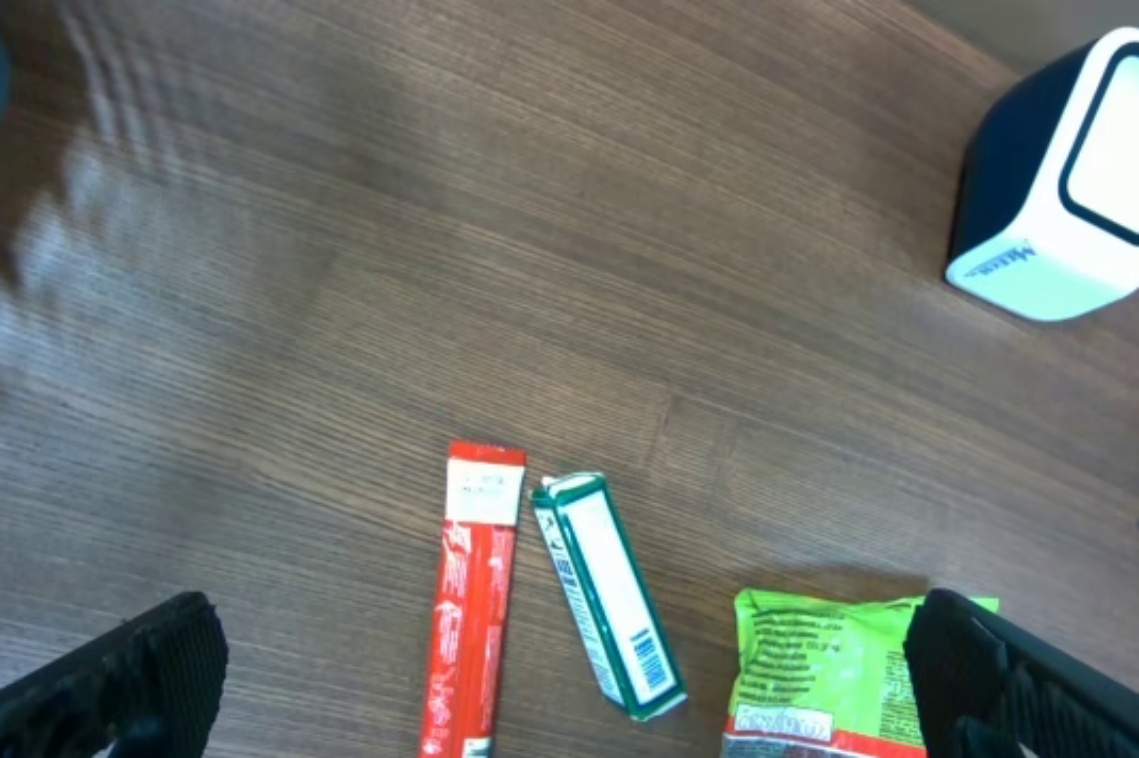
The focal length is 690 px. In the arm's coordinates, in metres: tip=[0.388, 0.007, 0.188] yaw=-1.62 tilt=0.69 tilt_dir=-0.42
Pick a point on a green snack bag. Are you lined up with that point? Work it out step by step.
Green snack bag: pixel (820, 701)
Where the gripper would land if lowered vertically: (427, 548)
Offset right in the picture ≈ 0.173 m
Offset up in the picture ≈ -0.067 m
Picture right, in the arm's axes = (cos(yaw), sin(yaw)) = (cos(-1.62), sin(-1.62)) = (-0.049, -0.999)
Picture up, in the arm's axes = (-sin(yaw), cos(yaw)) = (0.999, -0.049)
Move = offset right × picture right + offset up × picture up = 0.173 × (-0.049, -0.999) + (-0.067) × (0.999, -0.049) = (-0.075, -0.170) m
Target = tip + move = (0.388, 0.007) + (-0.075, -0.170) = (0.313, -0.163) m
Distance to move = √((-0.075)² + (-0.170)²) = 0.186 m
Lined up (within 0.02 m)? 0.186 ≥ 0.02, so no
